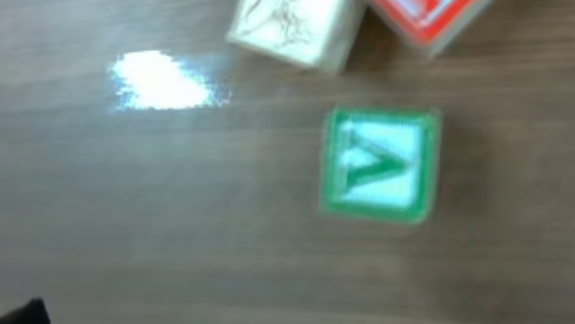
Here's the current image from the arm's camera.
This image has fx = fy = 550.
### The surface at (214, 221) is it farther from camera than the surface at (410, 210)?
Yes

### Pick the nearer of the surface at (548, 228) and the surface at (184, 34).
The surface at (548, 228)

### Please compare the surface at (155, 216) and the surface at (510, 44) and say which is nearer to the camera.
The surface at (510, 44)

